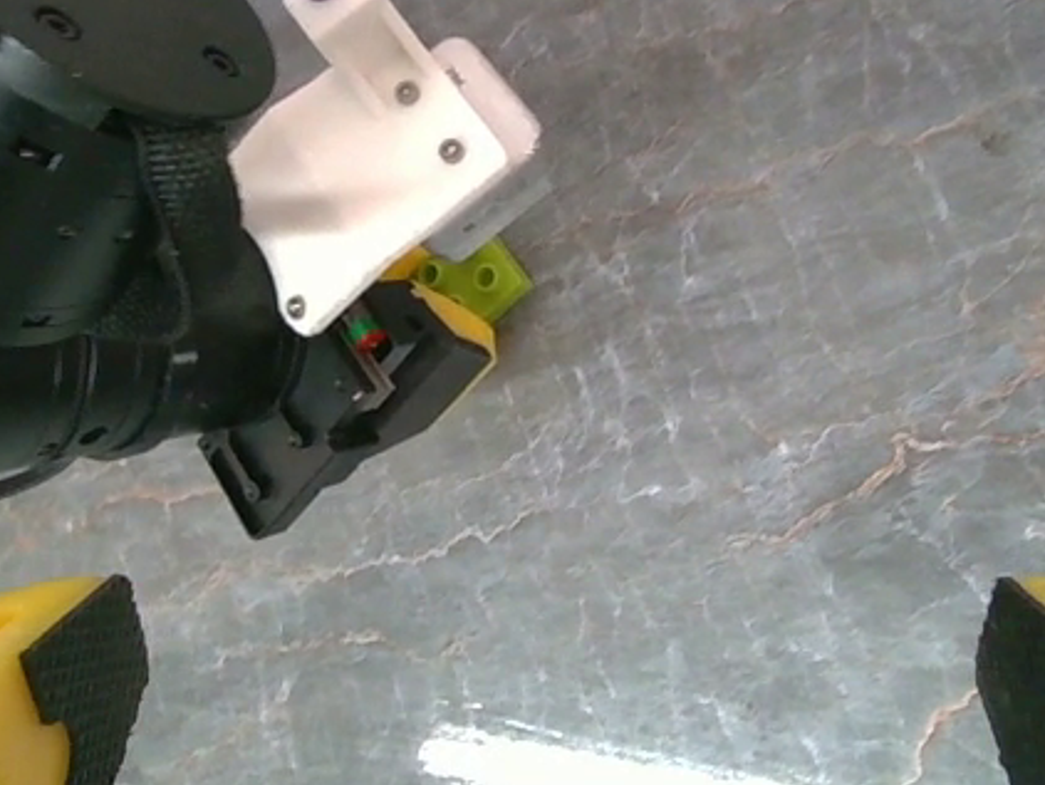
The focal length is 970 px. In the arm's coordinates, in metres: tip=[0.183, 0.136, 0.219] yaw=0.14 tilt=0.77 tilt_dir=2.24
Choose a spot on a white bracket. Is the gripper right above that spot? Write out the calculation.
White bracket: at (385, 154)
Spot straight below the gripper: (879, 503)
Error right in the picture ≈ -0.086 m
Error up in the picture ≈ 0.083 m
Picture right, in the arm's axes = (cos(yaw), sin(yaw)) = (cos(0.14), sin(0.14)) = (0.990, 0.140)
Picture up, in the arm's axes = (-sin(yaw), cos(yaw)) = (-0.140, 0.990)
Move = error right · picture right + error up · picture up = -0.086 · (0.990, 0.140) + 0.083 · (-0.140, 0.990) = (-0.097, 0.070) m
New position = tip + move = (0.183, 0.136) + (-0.097, 0.070) = (0.086, 0.206) m
Length of the move = √((-0.097)² + 0.070²) = 0.120 m
Lined up (within 0.02 m)? 0.120 ≥ 0.02, so no
